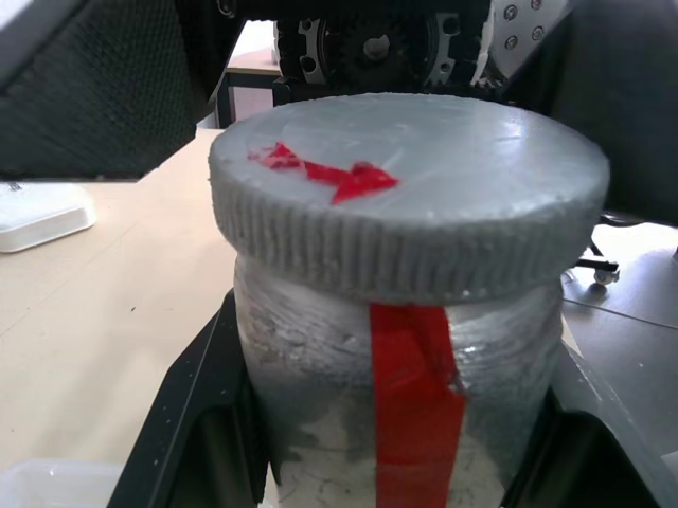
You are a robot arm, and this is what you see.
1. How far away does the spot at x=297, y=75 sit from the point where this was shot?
4.8 in.
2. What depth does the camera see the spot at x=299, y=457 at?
2.4 in.
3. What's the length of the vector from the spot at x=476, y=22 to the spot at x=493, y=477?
3.9 in.
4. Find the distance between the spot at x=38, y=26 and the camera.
2.4 in.
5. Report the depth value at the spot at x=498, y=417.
2.2 in.
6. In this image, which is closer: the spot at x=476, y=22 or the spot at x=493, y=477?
The spot at x=493, y=477.
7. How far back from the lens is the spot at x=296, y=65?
4.7 in.
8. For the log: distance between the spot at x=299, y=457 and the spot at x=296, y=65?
4.0 in.
